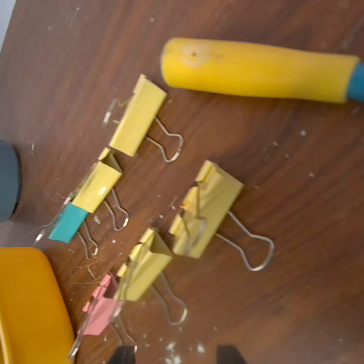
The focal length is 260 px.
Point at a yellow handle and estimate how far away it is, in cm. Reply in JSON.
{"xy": [255, 69], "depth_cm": 12.6}
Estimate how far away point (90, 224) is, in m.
0.246
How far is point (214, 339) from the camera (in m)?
0.159
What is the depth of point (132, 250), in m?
0.209
